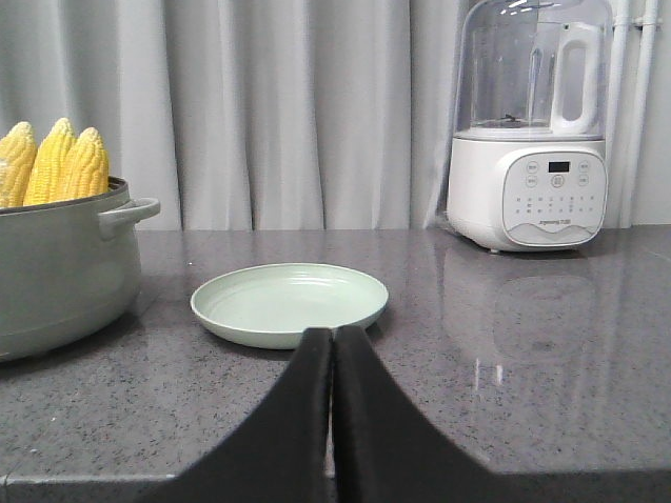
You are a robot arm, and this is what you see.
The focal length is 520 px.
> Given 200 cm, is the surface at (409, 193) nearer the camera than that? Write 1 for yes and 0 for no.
1
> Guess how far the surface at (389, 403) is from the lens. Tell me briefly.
Close to 8.6 cm.
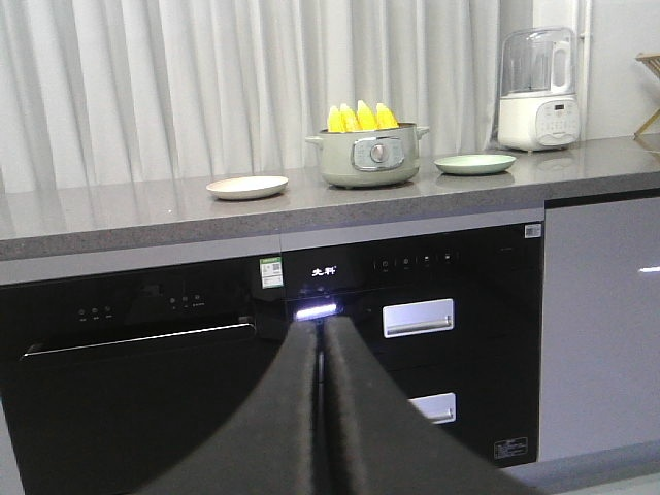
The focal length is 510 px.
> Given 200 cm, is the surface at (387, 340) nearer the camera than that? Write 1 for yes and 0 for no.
1
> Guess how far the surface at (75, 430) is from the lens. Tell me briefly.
Close to 107.8 cm.
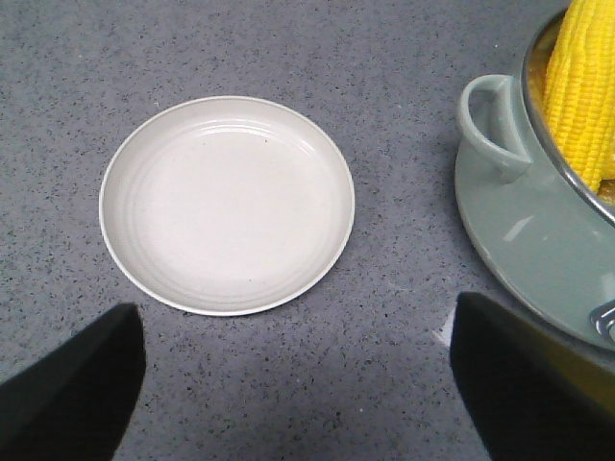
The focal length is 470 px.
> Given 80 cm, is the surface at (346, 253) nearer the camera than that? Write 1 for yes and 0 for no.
1
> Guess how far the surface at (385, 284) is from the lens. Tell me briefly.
Close to 37.6 cm.
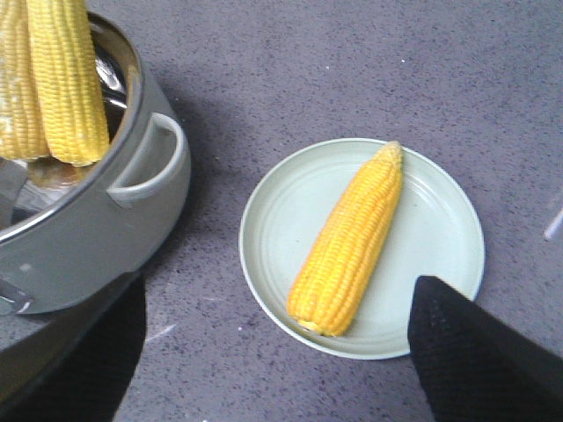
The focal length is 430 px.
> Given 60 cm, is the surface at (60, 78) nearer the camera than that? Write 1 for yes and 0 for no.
1
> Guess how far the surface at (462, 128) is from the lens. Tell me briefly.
Close to 44.3 cm.
